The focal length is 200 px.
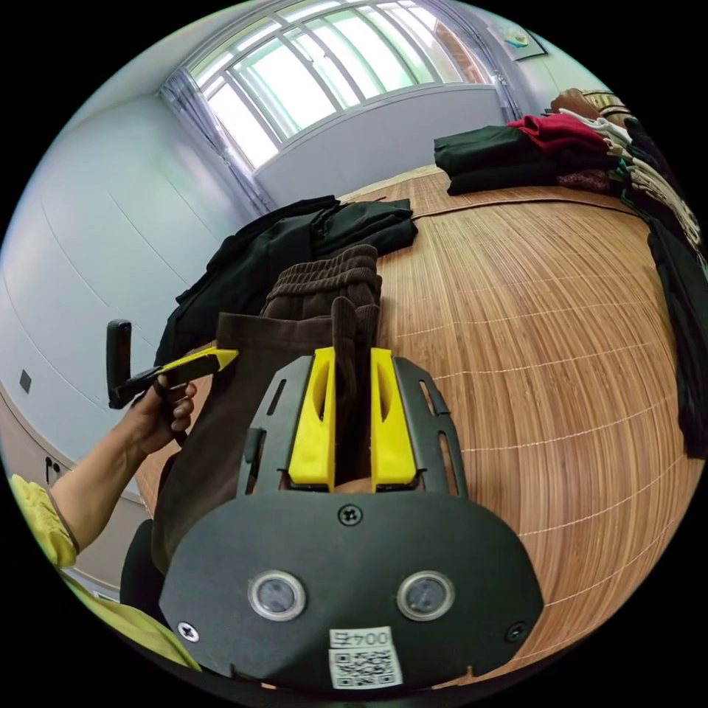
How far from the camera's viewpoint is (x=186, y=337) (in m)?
0.558

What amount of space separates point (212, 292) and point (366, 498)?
0.651 m

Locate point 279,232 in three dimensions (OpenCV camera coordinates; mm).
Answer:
(-185, -309, 422)

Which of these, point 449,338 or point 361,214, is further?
point 361,214

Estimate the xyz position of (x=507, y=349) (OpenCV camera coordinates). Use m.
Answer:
(0.147, -0.010, 0.166)

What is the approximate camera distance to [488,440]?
13.3cm

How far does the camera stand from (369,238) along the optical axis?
1.188 feet

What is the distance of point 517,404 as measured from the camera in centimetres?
13.6

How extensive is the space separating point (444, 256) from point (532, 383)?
238mm

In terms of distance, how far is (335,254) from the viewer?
0.387 m

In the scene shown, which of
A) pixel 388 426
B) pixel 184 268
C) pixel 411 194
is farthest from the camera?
pixel 184 268

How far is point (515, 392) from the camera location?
142mm

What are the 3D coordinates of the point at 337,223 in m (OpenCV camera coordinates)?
(-0.043, -0.321, 0.417)

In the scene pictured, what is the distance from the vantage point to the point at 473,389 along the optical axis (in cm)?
16.2

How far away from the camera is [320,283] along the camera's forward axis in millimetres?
244

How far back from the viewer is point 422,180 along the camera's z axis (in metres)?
0.664

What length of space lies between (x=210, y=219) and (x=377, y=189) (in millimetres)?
1700

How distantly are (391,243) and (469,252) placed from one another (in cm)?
14.9

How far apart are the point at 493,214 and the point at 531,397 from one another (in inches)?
15.72

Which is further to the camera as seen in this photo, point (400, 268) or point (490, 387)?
point (400, 268)

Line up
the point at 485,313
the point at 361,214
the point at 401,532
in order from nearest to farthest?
1. the point at 401,532
2. the point at 485,313
3. the point at 361,214

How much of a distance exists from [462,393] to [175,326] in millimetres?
854

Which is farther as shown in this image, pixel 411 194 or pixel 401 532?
pixel 411 194
